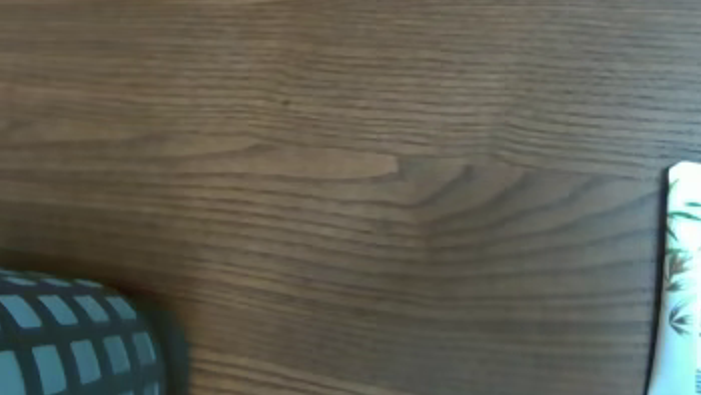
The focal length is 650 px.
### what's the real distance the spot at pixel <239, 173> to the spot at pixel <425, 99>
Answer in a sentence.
It comes to 11.6 cm.

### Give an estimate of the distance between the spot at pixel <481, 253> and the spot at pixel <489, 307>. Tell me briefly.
Looks like 2.7 cm.

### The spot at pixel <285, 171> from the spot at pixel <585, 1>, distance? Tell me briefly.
approx 17.9 cm

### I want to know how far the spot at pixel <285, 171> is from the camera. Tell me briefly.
Close to 36.8 cm.

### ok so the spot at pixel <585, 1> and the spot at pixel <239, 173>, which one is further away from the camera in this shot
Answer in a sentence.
My answer is the spot at pixel <239, 173>.

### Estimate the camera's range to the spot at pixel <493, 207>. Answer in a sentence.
It's roughly 32.5 cm from the lens.

